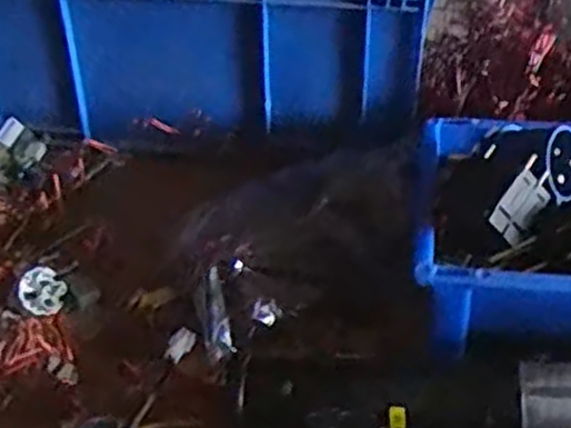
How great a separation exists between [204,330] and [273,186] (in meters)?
0.14

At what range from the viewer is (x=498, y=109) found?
68.9cm

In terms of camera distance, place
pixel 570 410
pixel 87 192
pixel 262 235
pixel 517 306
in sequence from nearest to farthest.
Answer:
pixel 570 410 < pixel 517 306 < pixel 262 235 < pixel 87 192

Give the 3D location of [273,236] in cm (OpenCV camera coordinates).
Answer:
(-0.8, 1.7, 62.1)

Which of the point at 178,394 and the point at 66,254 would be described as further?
the point at 66,254

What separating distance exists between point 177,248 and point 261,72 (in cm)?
19.1

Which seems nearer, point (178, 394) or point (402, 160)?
point (178, 394)

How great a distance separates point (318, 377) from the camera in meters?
0.57

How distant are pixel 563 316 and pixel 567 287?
0.02m

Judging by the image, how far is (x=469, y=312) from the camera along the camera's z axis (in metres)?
0.56

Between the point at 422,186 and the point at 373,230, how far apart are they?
0.06 m

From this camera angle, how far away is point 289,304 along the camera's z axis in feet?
2.04

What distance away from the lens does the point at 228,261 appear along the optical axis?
59.3cm

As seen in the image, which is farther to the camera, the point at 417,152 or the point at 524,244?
the point at 417,152

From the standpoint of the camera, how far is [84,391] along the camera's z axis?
59.9cm

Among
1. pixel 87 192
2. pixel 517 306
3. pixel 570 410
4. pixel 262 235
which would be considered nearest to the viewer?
pixel 570 410

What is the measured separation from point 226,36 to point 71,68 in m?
0.14

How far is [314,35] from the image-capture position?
2.346 ft

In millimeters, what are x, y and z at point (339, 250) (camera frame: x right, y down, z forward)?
(44, 29, 652)

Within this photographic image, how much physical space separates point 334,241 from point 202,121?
20.5 centimetres

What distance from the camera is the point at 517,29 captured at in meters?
0.74

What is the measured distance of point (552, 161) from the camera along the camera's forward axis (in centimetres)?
60.6

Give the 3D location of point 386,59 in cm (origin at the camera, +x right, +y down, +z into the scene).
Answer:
(9.0, -13.7, 71.2)
